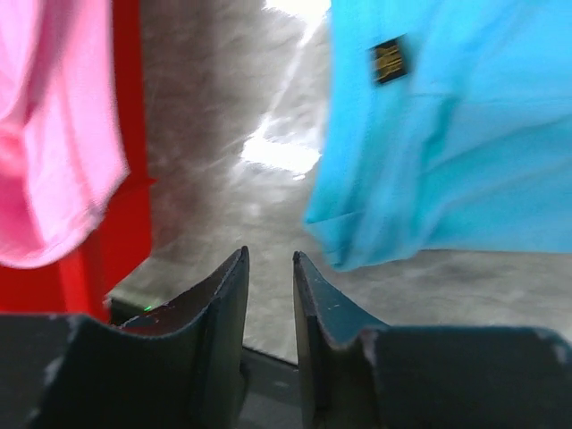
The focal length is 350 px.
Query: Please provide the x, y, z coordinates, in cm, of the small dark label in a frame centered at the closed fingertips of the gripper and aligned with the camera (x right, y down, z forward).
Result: (5.3, -8.9, 0.8)
